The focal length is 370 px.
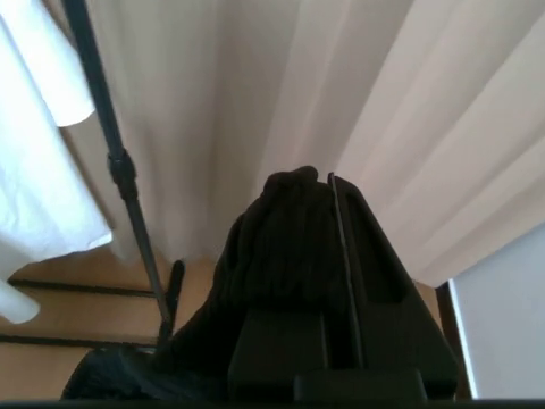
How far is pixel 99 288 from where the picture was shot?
1.125 metres

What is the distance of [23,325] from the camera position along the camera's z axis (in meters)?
1.037

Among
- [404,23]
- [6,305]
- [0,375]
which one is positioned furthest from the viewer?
[0,375]

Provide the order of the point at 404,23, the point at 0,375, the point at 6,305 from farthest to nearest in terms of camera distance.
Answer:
the point at 0,375 > the point at 6,305 > the point at 404,23

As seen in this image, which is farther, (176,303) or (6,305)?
(176,303)

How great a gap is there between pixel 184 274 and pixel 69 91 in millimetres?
738

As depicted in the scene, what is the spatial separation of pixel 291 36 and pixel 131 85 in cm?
29.6

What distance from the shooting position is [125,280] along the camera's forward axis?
1155mm

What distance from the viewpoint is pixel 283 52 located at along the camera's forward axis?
0.563m

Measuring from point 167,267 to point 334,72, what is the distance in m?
0.871

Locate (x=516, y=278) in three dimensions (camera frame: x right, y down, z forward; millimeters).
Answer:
(613, 187, 879)

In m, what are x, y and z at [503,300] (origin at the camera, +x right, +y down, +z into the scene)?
(0.603, 0.250, 0.914)

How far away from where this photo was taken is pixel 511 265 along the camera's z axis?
895 millimetres

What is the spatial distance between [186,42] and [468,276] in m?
0.969

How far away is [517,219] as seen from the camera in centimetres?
87.5

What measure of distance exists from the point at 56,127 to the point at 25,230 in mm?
254

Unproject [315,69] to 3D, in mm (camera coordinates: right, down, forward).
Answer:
(70, -216, 586)

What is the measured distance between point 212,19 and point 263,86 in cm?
14.2

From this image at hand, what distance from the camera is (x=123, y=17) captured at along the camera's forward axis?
530 mm

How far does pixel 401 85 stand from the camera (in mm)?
602

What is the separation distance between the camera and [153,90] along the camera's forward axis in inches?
25.84

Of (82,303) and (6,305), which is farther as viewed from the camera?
(82,303)
